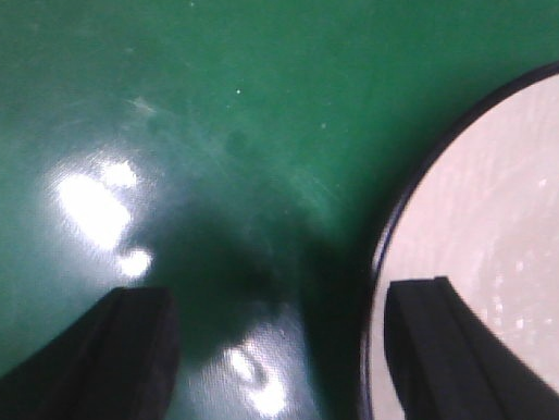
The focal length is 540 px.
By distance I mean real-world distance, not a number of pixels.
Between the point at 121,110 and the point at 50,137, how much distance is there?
2.8cm

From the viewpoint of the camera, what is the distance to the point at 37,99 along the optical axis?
0.205m

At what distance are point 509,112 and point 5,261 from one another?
19.3 cm

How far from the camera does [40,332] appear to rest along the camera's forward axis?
0.201 metres

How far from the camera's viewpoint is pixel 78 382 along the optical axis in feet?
0.261

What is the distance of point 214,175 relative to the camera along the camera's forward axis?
21.7 centimetres

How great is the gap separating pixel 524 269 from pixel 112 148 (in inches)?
6.63

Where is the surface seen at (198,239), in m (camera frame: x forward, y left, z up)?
(0.213, 0.032, -0.012)

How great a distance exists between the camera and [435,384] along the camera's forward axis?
3.16 inches

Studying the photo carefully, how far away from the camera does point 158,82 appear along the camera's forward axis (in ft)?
0.704

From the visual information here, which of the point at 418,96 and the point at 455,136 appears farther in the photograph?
the point at 418,96

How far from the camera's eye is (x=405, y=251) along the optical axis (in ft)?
0.616

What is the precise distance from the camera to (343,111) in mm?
226

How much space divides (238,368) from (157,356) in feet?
0.415

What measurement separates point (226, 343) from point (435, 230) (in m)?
0.090

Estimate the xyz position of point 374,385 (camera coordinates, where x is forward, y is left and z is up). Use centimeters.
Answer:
(18.1, -3.2, -5.8)

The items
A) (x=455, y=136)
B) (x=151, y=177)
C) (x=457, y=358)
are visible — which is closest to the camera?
(x=457, y=358)

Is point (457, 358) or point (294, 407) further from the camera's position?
point (294, 407)

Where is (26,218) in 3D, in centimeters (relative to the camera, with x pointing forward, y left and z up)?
(20.3, 9.4, -0.3)

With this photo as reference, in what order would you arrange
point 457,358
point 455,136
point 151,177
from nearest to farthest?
1. point 457,358
2. point 455,136
3. point 151,177

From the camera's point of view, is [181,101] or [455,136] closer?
[455,136]

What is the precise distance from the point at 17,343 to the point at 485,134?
18.6 centimetres

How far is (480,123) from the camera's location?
19.1 centimetres
